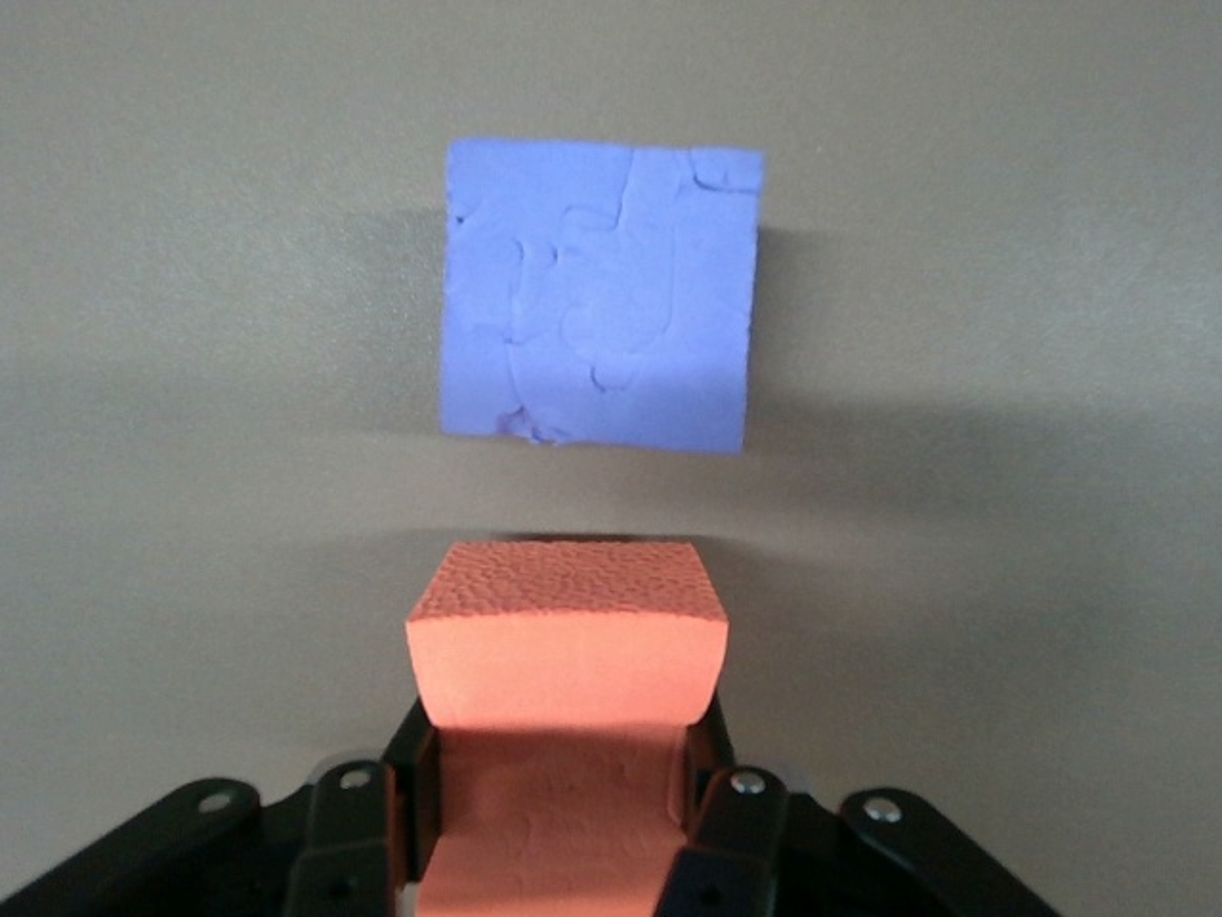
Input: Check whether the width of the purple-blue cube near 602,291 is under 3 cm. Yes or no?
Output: No.
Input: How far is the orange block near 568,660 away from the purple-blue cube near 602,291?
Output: 7.1 cm.
